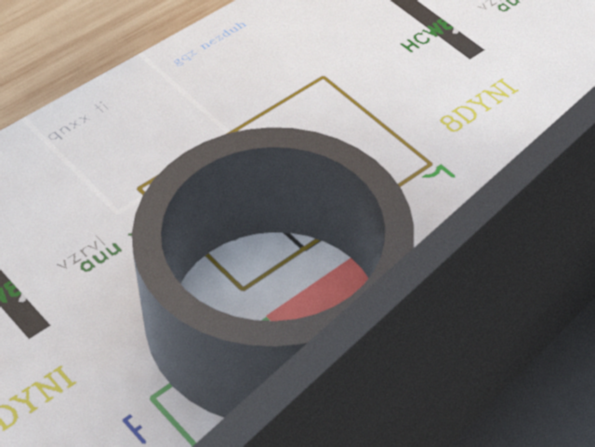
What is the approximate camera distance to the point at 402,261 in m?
0.358

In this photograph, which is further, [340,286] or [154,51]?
[154,51]

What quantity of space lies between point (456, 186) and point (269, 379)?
218 mm

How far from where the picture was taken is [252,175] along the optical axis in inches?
19.43

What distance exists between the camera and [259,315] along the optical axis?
49.5 cm

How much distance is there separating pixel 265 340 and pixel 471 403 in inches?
2.92

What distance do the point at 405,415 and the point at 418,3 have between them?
25.5 cm

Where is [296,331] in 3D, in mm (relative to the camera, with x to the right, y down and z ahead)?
(0, 34, 432)

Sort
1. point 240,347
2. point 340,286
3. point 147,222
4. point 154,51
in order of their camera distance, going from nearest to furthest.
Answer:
point 240,347
point 147,222
point 340,286
point 154,51

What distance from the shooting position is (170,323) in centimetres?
44.2

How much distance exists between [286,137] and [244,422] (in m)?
0.178

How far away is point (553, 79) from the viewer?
57.3 centimetres

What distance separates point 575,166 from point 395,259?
0.252 feet

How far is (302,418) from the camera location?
0.342 meters

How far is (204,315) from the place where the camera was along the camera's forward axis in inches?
17.17

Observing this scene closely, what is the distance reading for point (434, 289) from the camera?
364mm

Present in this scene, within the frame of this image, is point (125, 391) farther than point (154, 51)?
No

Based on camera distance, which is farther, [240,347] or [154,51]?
[154,51]

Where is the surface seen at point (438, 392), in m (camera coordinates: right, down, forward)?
(0.043, 0.052, 0.415)

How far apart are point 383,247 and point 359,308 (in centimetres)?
12.2

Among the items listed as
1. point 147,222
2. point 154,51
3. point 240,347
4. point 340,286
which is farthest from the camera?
point 154,51

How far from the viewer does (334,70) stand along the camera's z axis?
577mm

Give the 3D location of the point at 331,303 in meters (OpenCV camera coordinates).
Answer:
(0.012, 0.029, 0.499)
